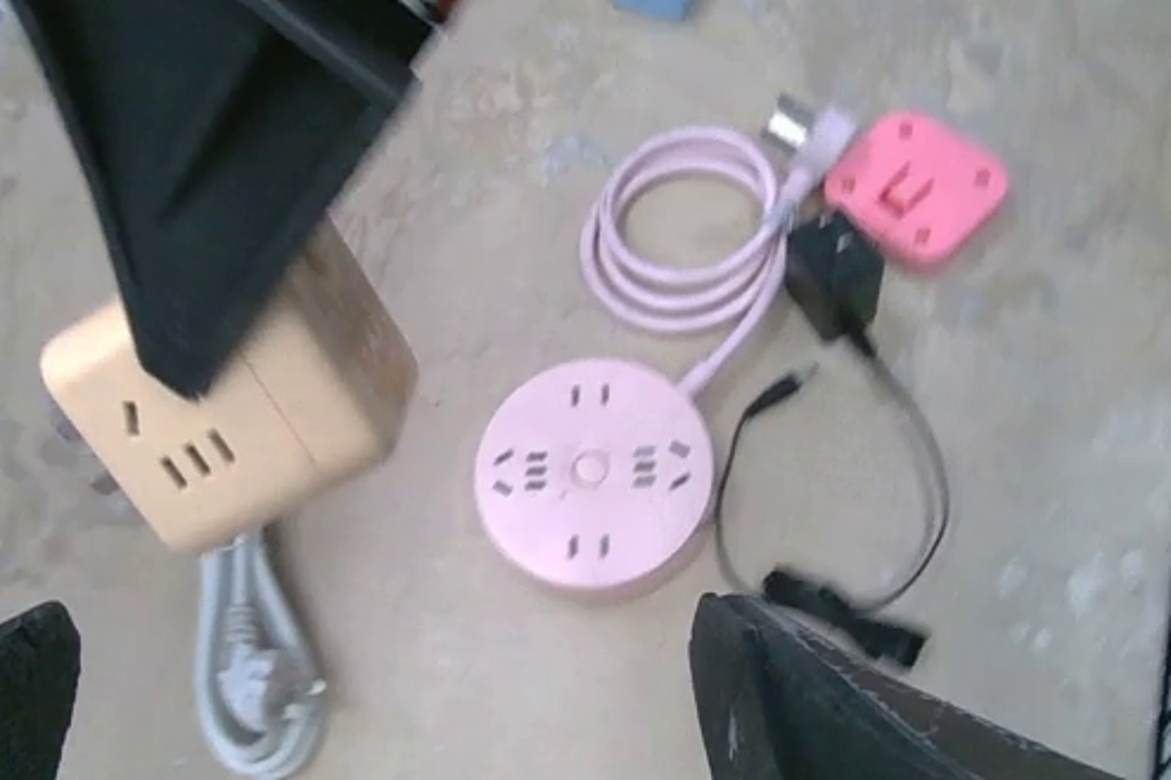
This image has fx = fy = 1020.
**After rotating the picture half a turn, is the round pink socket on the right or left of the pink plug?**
Right

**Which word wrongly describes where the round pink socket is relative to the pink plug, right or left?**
Right

